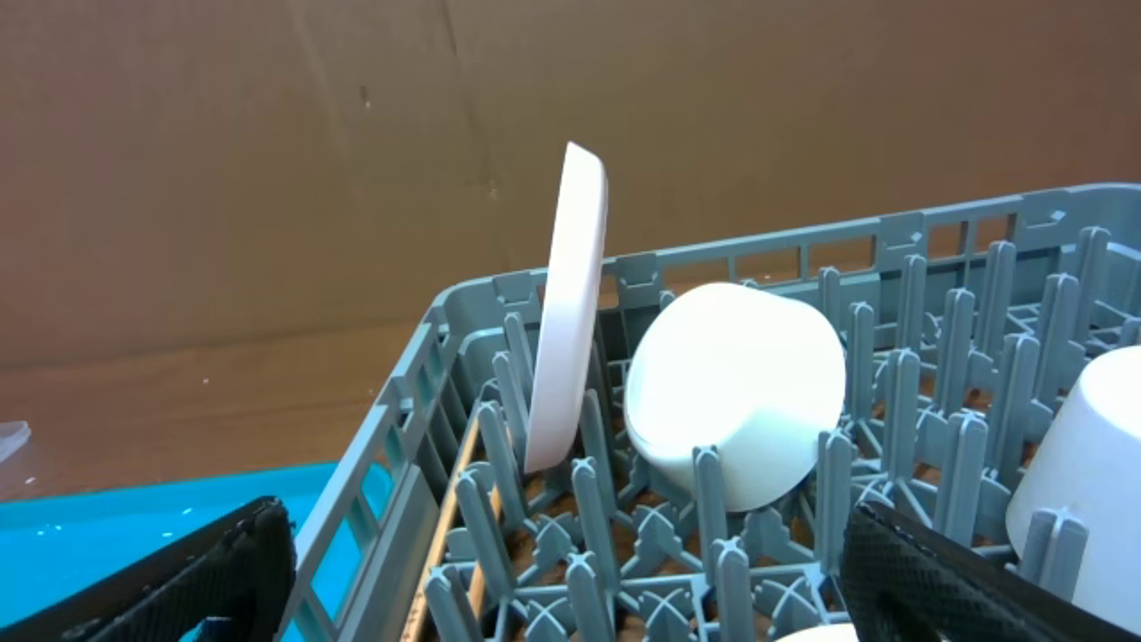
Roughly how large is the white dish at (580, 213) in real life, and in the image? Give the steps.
Physical size ≈ 15.3 cm
Edge pixels: (549, 465), (590, 154)
Size in the image = √((590 - 549)² + (465 - 154)²) = 314 px
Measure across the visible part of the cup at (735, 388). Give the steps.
Physical size ≈ 10.8 cm
Edge pixels: (685, 488), (781, 297)
Size in the image = √((781 - 685)² + (488 - 297)²) = 214 px
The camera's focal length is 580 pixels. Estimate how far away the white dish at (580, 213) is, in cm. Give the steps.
Distance = focal length · physical size / size in the image = 580 · 15.3 / 314 = 28.3 cm
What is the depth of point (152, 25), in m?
0.55
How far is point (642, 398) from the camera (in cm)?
30.3
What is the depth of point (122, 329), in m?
0.71
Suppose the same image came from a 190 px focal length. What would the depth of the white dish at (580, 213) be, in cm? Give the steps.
Distance = focal length · physical size / size in the image = 190 · 15.3 / 314 = 9.3 cm
